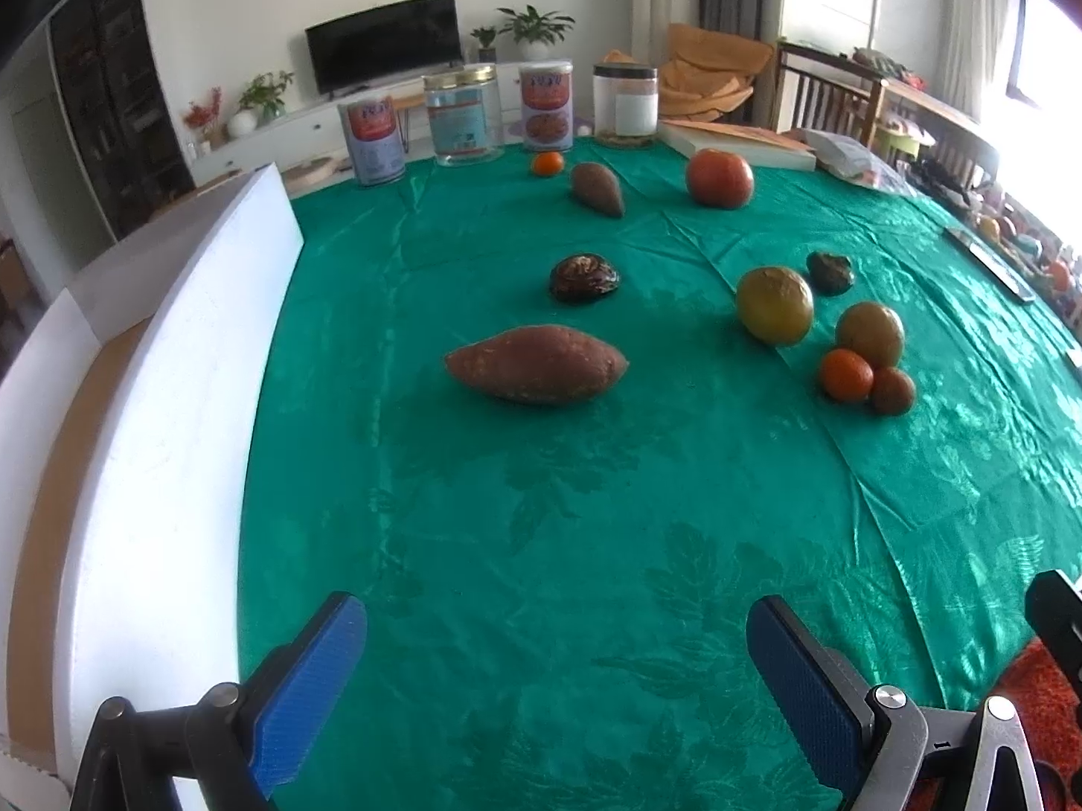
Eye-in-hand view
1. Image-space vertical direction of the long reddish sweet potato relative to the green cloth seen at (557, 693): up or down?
Up
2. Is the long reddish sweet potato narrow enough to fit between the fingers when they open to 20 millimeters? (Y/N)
N
